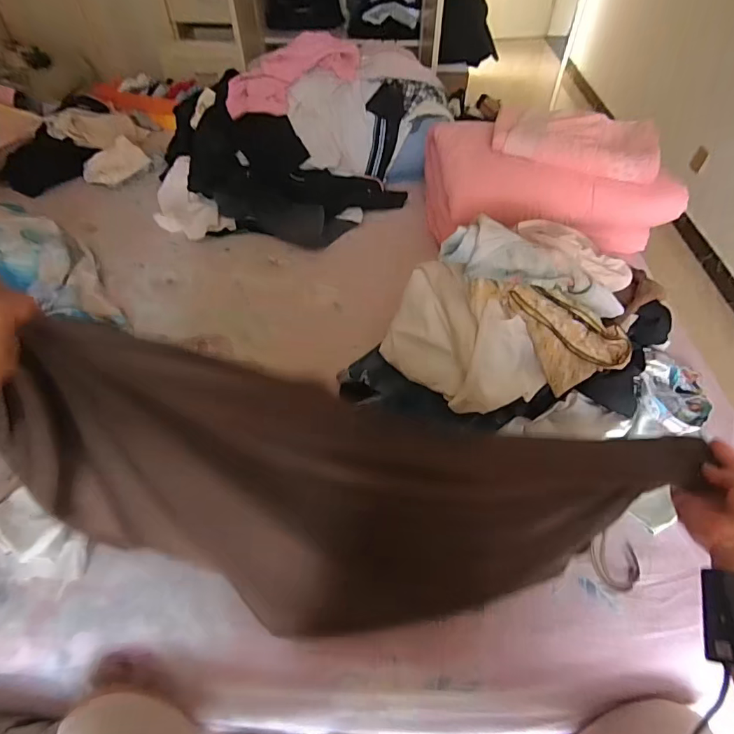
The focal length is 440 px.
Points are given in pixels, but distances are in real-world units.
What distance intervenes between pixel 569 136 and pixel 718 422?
0.729 meters

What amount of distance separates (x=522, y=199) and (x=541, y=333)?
1.477 ft

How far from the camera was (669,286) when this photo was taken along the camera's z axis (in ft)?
6.693

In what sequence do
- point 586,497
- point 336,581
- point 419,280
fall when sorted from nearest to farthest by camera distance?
1. point 586,497
2. point 336,581
3. point 419,280

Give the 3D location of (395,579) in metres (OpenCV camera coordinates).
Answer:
(0.044, 0.324, 0.640)

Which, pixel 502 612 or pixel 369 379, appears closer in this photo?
pixel 502 612

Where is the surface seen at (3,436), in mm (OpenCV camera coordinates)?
(-367, 72, 445)

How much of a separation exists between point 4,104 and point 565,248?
1941 mm

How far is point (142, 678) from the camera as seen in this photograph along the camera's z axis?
0.615 m

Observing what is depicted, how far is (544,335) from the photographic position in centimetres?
66.2

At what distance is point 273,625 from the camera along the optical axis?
588 millimetres

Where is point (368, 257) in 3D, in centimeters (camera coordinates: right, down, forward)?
(0.5, -27.1, 113.0)

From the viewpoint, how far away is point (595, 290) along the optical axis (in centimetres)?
68.3

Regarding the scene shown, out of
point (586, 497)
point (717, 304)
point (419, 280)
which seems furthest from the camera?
point (717, 304)

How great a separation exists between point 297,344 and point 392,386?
0.258 metres

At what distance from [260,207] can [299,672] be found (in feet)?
3.553

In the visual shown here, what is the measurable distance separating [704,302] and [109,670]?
235.9 centimetres

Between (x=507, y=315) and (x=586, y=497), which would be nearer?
(x=586, y=497)

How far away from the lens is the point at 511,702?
0.591 metres

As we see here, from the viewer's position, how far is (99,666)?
1.996 feet

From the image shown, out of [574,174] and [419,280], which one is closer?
[419,280]

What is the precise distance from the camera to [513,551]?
1.996 feet

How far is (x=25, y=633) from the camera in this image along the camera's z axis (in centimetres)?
62.8
